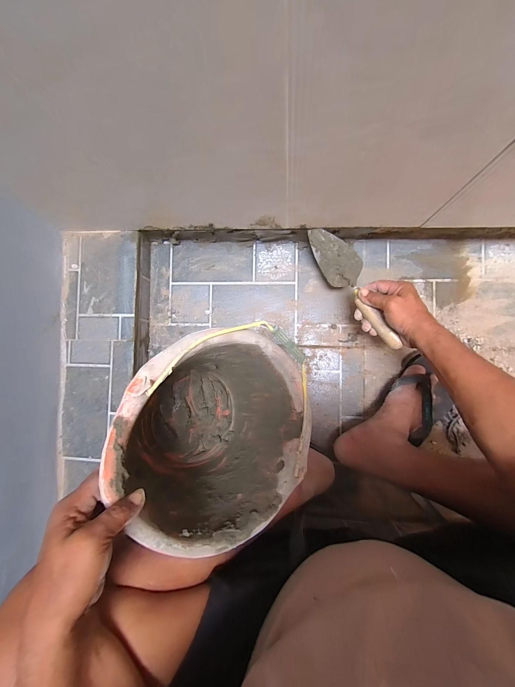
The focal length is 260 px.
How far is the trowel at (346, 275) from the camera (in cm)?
51.3
